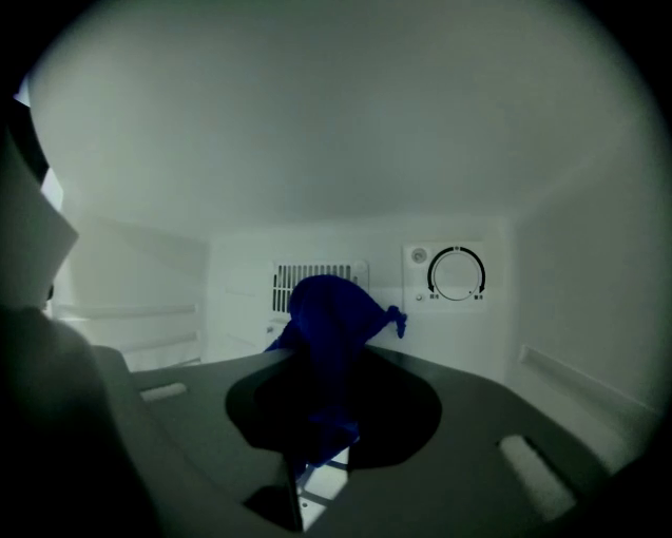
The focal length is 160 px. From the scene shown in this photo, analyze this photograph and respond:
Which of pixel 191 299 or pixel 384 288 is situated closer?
pixel 384 288

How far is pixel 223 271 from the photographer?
18.7 cm

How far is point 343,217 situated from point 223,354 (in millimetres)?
238

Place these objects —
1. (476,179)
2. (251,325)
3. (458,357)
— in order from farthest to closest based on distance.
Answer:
(251,325)
(458,357)
(476,179)

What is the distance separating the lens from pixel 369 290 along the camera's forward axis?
12.4 centimetres

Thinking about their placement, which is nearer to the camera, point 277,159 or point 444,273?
point 277,159

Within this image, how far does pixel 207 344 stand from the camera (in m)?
0.189

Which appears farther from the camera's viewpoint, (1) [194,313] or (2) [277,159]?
(1) [194,313]

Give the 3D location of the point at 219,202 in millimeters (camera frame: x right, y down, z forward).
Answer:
(-87, -50, 99)

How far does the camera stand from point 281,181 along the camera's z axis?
84 millimetres

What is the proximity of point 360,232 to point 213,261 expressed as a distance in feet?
0.678

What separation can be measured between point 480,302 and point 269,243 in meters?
0.196

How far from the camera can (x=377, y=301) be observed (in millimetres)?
121

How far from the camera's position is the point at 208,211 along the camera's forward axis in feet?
0.366

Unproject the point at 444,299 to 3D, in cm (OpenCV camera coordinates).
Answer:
(8.0, 2.3, 10.3)

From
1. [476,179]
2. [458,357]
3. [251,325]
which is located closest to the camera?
[476,179]

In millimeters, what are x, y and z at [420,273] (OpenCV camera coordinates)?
(63, 4, 111)

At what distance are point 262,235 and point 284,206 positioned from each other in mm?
64

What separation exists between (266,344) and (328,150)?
0.586ft

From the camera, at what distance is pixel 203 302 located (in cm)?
19.1

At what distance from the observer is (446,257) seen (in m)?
0.104

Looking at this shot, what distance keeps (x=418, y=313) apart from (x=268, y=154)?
0.135m

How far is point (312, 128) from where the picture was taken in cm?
4.7
